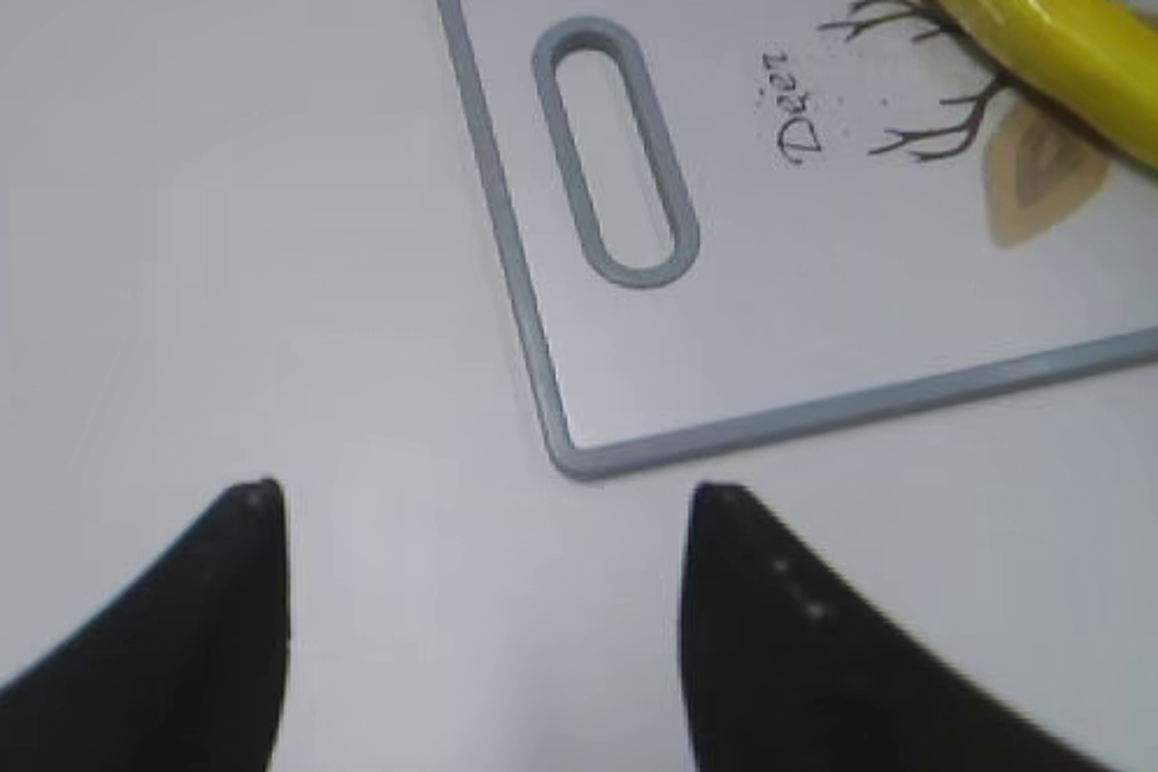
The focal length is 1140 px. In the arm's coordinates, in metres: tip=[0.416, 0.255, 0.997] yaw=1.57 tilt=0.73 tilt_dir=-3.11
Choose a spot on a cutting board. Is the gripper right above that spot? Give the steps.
Cutting board: at (870, 231)
Where the gripper would land: (486, 663)
Gap right in the picture ~ 0.125 m
Gap up in the picture ~ 0.136 m
Picture right, in the arm's axes = (cos(yaw), sin(yaw)) = (cos(1.57), sin(1.57)) = (0.001, 1.000)
Picture up, in the arm's axes = (-sin(yaw), cos(yaw)) = (-1.000, 0.001)
Move = gap right * picture right + gap up * picture up = 0.125 * (0.001, 1.000) + 0.136 * (-1.000, 0.001) = (-0.136, 0.125) m
Goal = tip + move = (0.416, 0.255) + (-0.136, 0.125) = (0.280, 0.380) m
Length of the move = sqrt((-0.136)**2 + 0.125**2) = 0.185 m
Lined up (within 0.02 m)? 0.185 >= 0.02, so no
